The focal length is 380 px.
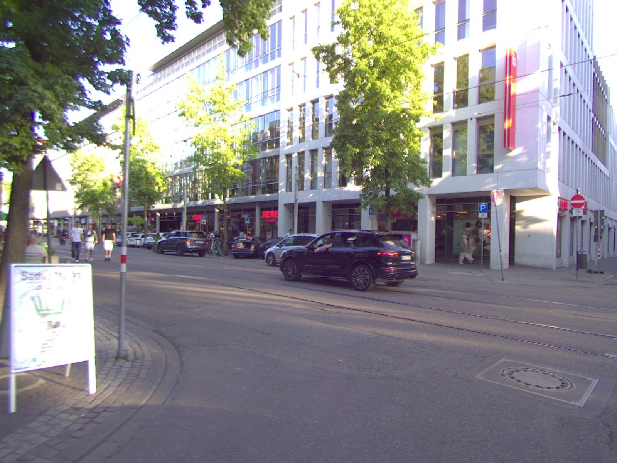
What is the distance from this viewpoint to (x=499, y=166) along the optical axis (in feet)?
60.5

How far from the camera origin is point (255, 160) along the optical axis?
3230 cm

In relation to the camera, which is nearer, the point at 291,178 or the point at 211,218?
the point at 291,178

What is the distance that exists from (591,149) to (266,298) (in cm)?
3401

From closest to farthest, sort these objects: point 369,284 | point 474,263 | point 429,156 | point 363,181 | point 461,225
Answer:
point 369,284, point 363,181, point 474,263, point 429,156, point 461,225

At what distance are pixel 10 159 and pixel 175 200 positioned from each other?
36011 millimetres

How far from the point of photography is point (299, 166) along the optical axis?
29.0 meters

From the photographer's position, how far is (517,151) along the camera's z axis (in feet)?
58.6

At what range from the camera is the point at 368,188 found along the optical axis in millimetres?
19471

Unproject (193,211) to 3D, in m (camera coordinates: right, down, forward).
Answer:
(-13.76, -2.32, 46.04)

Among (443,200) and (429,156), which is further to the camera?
(443,200)

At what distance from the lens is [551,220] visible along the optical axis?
20.1 meters

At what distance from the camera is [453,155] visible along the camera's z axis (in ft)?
67.0

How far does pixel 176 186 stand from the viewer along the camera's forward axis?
137ft

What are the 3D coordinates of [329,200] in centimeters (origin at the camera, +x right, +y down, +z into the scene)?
(148, -212, 2740)

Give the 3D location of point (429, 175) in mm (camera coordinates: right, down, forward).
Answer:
(6885, -3045, 21471)

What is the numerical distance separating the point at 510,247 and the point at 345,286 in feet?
48.2

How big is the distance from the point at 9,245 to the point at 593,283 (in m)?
16.9

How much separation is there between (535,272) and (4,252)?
18356 millimetres

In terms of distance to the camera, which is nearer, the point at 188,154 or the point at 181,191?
the point at 188,154

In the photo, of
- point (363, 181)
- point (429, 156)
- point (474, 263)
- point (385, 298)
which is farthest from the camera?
point (429, 156)

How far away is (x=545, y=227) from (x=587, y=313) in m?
14.3

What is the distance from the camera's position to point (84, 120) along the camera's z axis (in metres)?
7.83
